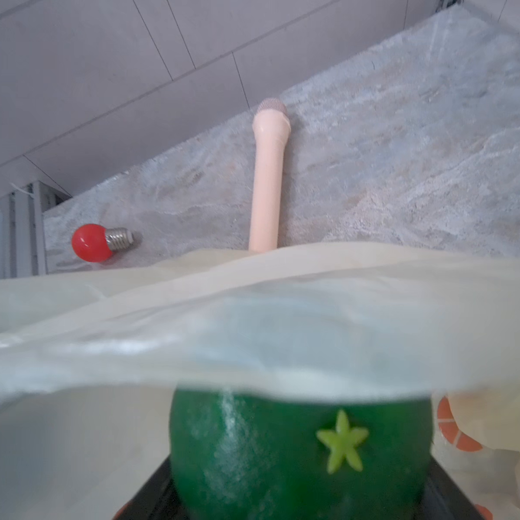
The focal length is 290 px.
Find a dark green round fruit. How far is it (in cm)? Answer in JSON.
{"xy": [235, 466], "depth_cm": 5.6}
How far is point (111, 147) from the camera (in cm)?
46.5
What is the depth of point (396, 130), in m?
0.389
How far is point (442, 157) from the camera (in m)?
0.359
